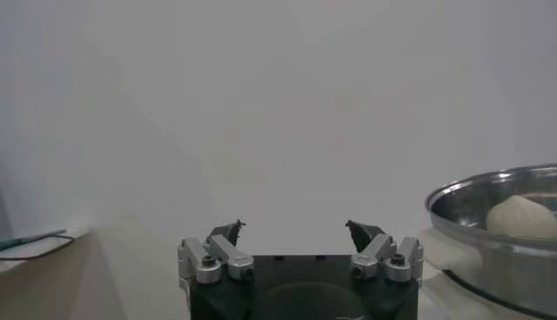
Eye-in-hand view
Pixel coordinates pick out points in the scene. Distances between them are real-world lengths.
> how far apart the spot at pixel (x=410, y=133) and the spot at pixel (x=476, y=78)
Best guess: 7.0 in.
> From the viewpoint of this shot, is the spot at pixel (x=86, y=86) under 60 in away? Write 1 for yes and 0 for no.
1
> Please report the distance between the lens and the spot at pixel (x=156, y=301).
That's 27.4 in.
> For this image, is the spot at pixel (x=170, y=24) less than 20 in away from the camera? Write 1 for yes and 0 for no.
0
